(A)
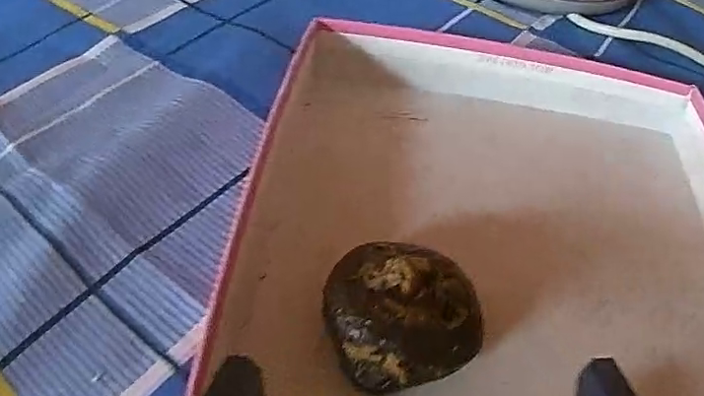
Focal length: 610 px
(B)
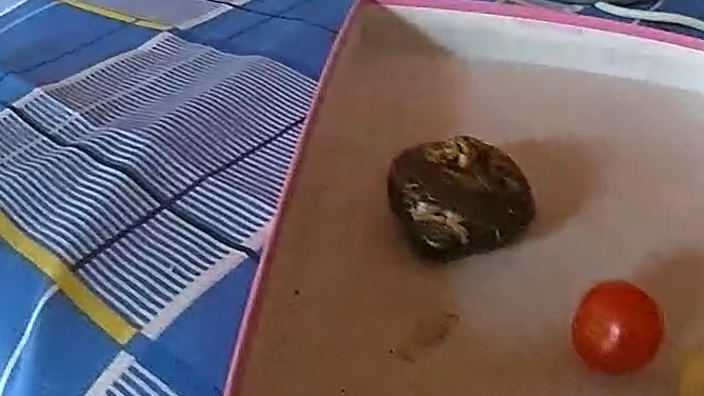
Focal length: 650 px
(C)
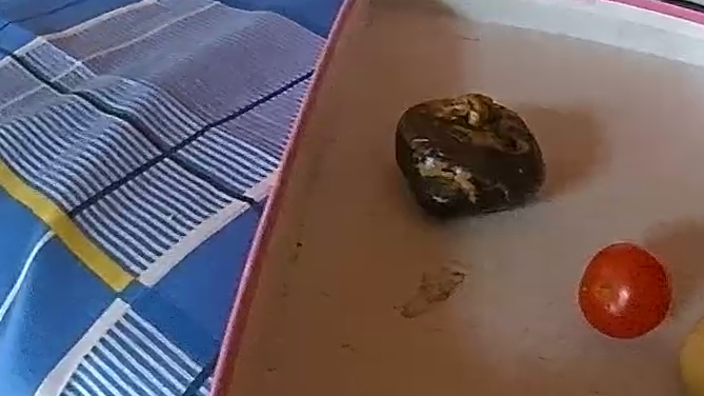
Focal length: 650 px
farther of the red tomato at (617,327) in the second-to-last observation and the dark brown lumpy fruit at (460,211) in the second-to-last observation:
The dark brown lumpy fruit
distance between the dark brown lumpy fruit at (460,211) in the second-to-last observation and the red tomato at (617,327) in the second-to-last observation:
6.0 centimetres
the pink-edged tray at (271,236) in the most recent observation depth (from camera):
15.5 centimetres
